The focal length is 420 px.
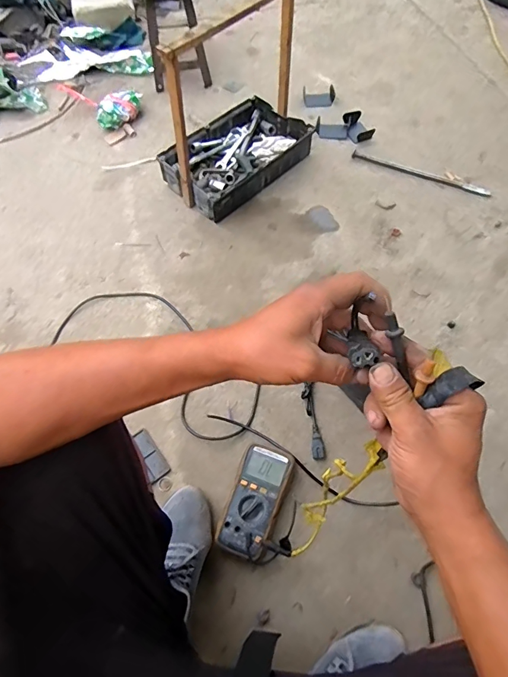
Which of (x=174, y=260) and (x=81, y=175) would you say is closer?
(x=174, y=260)

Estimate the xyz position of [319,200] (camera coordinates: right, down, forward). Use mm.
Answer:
(161, -338, 1022)

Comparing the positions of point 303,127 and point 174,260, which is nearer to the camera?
point 174,260

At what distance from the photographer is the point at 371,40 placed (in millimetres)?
1298

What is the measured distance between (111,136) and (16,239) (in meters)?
0.383

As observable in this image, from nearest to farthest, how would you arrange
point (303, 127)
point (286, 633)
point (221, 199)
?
point (286, 633), point (221, 199), point (303, 127)

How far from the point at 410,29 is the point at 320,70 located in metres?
0.332

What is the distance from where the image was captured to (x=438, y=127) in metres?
1.103

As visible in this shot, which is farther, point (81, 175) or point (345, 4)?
point (345, 4)

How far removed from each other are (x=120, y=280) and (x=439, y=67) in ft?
3.638

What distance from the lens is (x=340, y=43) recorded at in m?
1.305

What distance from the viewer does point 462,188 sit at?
1.014m

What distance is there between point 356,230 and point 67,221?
2.294ft

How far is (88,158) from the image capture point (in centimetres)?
112.1

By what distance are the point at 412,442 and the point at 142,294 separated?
731mm

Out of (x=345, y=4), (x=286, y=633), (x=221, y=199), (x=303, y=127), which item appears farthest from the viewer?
(x=345, y=4)

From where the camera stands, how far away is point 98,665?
0.349 metres

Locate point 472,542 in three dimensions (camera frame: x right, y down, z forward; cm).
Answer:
(14.6, 13.6, 27.9)

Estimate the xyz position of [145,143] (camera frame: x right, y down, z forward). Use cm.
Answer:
(-29.5, -53.0, 113.3)

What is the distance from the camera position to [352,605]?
0.658 metres

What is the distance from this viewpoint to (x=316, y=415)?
2.590 ft

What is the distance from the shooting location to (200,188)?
3.165 feet

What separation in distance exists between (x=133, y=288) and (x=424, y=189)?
0.736 metres
